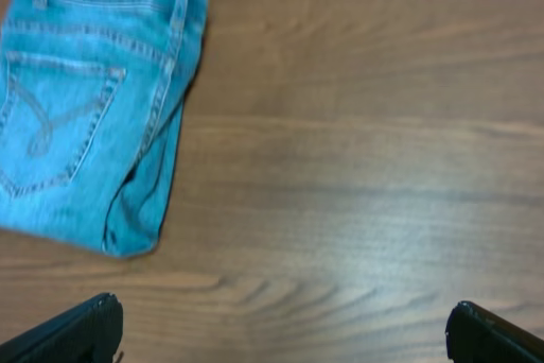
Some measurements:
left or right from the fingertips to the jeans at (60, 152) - left
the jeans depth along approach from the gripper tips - 23 centimetres
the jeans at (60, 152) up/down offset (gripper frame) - down 4 centimetres
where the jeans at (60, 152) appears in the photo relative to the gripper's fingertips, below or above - above
